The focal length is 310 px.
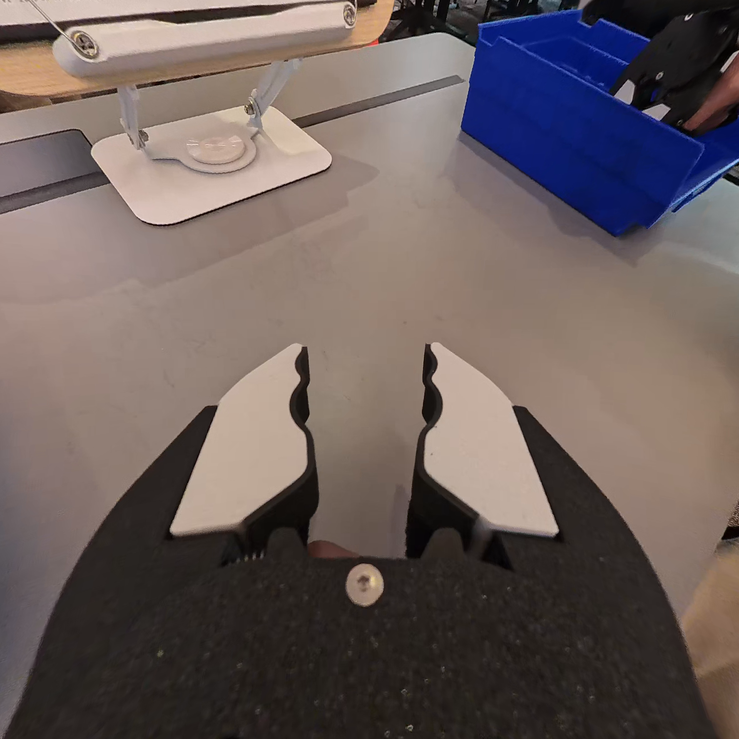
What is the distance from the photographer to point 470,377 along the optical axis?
104mm

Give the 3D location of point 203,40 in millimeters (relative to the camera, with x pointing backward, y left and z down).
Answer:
(-200, 107, -213)

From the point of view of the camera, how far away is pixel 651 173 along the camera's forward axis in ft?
0.997

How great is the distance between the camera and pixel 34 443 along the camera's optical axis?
0.199m

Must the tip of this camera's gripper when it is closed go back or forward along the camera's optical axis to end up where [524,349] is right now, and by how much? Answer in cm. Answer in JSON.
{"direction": "forward", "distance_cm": 13.1}

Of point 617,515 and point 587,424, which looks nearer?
point 617,515

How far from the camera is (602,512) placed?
6.4 cm

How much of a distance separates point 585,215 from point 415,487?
1.461 feet

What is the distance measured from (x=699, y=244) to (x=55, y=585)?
65.9cm

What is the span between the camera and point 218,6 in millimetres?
210

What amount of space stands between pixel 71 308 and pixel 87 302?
12 millimetres

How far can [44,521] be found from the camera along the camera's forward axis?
18.0 centimetres

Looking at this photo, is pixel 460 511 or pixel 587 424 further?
pixel 587 424

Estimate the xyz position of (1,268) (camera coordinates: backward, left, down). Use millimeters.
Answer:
(-258, 307, -85)

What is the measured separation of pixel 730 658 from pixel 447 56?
0.877 m

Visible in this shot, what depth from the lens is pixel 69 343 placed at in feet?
0.765

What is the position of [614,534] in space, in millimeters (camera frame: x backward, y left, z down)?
(-60, -47, 32)

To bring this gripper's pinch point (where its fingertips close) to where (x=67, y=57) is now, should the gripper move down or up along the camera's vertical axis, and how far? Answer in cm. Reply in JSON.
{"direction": "up", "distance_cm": 16.9}

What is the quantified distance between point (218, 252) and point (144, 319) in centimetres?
9.0

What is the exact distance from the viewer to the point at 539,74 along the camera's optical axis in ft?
1.092

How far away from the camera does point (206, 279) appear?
275 mm

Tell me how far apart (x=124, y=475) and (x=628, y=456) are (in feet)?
1.159

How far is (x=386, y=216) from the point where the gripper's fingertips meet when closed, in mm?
253

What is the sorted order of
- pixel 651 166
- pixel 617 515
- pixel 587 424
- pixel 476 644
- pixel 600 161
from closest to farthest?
pixel 476 644 < pixel 617 515 < pixel 587 424 < pixel 651 166 < pixel 600 161

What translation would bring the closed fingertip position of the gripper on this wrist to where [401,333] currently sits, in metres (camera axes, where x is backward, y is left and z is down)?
(-0.126, -0.029, -0.022)

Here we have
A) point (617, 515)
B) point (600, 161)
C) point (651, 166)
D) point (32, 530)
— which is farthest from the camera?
point (600, 161)

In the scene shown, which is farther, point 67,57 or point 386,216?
point 386,216
